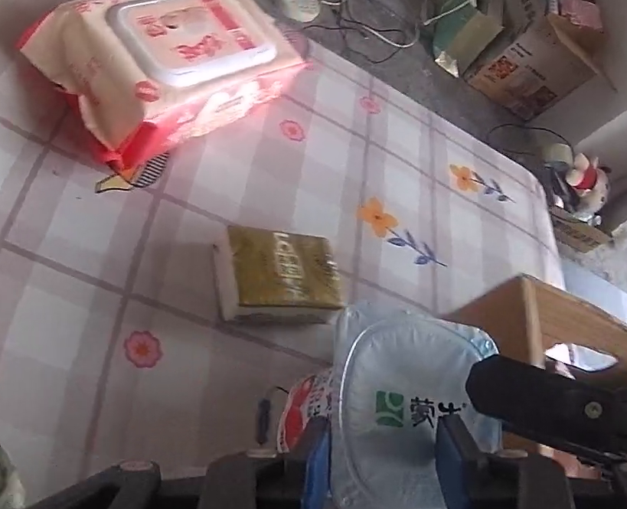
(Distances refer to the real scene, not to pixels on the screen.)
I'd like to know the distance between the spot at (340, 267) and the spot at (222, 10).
21.0 cm
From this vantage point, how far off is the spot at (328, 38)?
141.9 cm
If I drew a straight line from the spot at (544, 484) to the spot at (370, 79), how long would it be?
51.9 cm
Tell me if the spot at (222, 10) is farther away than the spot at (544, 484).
Yes
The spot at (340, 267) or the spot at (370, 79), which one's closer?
The spot at (340, 267)
